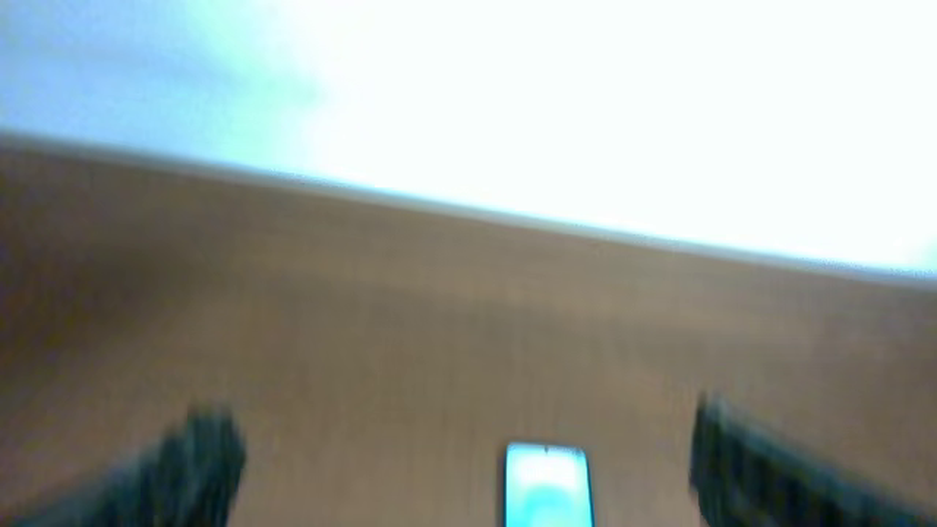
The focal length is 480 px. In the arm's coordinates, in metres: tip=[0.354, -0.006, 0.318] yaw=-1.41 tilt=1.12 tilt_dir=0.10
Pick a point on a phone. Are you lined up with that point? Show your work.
Phone: pixel (548, 489)
Going straight down, the gripper lands: below the picture
Gap right in the picture ≈ 0.113 m
Gap up in the picture ≈ 0.064 m
Picture right, in the arm's axes = (cos(yaw), sin(yaw)) = (cos(-1.41), sin(-1.41)) = (0.160, -0.987)
Picture up, in the arm's axes = (-sin(yaw), cos(yaw)) = (0.987, 0.160)
Move = gap right * picture right + gap up * picture up = 0.113 * (0.160, -0.987) + 0.064 * (0.987, 0.160) = (0.081, -0.101) m
Target = tip + move = (0.354, -0.006) + (0.081, -0.101) = (0.435, -0.107) m
Distance to move = sqrt(0.081^2 + (-0.101)^2) = 0.129 m
Lined up (within 0.02 m)? 0.129 >= 0.02, so no
